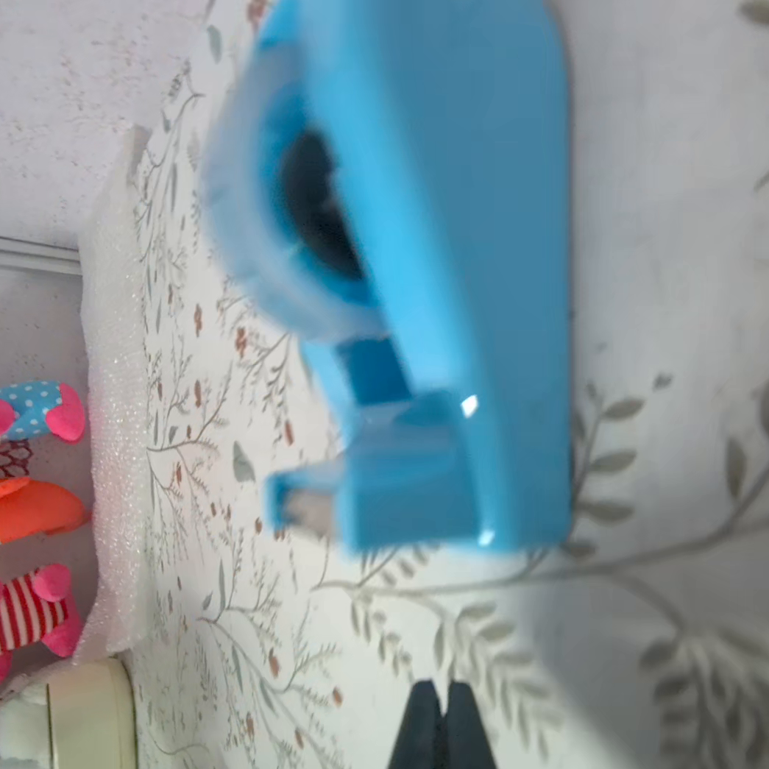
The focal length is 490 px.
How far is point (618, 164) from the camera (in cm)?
8.3
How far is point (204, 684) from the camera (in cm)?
31.0
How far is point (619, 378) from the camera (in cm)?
8.5
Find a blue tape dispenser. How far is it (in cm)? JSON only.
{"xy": [385, 163], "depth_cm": 6.9}
